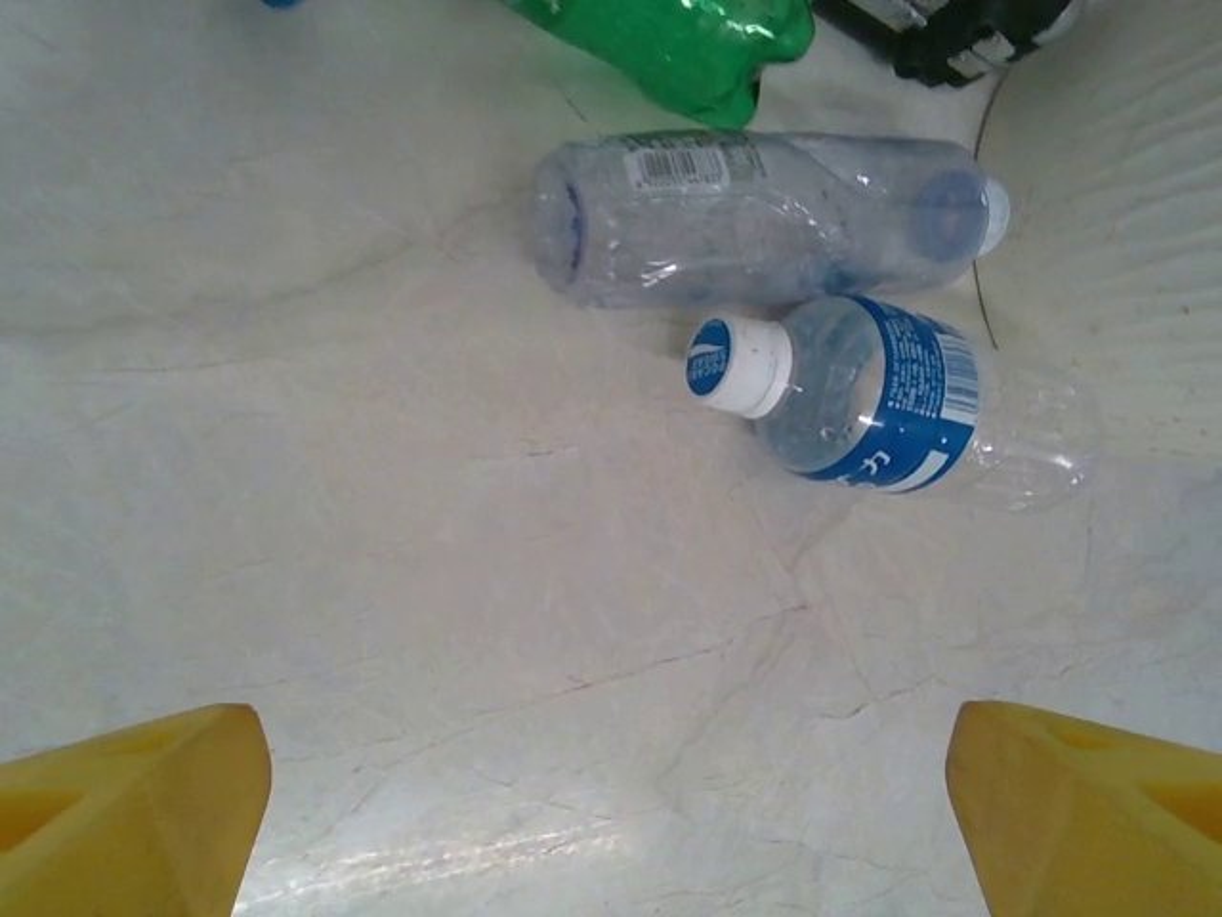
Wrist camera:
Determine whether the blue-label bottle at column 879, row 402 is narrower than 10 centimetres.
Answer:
yes
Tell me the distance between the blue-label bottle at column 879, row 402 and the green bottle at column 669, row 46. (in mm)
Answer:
123 millimetres
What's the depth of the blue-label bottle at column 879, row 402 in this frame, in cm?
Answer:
22.7 centimetres
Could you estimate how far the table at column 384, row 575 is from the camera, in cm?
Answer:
22.3 centimetres
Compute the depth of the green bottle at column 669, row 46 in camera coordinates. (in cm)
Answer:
22.1 centimetres
